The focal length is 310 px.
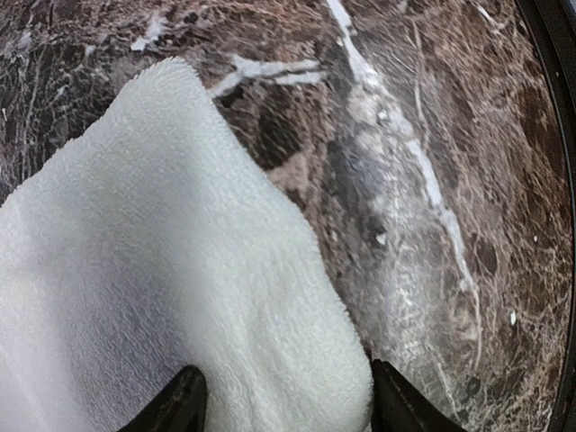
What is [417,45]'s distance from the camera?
9.7cm

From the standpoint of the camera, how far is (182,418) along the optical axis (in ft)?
0.244

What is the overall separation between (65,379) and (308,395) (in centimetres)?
9.0

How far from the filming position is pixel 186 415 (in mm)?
78

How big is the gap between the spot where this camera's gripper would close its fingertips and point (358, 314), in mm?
32

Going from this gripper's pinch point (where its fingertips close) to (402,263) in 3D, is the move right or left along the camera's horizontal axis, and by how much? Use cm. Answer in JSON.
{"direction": "right", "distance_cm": 3.9}

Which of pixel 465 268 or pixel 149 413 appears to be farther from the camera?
pixel 465 268

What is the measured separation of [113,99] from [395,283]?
4.77 inches

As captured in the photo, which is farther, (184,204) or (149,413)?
(184,204)

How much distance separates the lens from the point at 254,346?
8.6 cm

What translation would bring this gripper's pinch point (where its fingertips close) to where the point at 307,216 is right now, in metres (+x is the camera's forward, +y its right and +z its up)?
(0.006, 0.006, 0.054)

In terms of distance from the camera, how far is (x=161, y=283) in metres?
0.089

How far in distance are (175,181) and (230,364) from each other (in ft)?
0.191

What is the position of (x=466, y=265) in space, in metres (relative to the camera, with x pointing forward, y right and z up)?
(0.097, 0.068, -0.018)

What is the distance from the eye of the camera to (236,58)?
3.86 inches

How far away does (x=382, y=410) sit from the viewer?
0.082 m

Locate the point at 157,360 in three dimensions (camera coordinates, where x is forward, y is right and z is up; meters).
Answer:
(0.088, -0.040, -0.047)

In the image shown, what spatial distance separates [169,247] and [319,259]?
4.5 centimetres

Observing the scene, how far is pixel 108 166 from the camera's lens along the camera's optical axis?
0.296 feet

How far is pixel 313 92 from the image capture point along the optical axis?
98 mm

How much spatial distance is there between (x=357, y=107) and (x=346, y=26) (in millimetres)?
33

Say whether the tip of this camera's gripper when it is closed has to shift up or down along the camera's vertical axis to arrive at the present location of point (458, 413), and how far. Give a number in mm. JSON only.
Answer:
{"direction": "down", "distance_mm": 29}

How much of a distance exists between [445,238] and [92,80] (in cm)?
14.6

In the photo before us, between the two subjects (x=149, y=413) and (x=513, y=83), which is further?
(x=513, y=83)

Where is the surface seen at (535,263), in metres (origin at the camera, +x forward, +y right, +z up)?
(0.097, 0.106, -0.019)
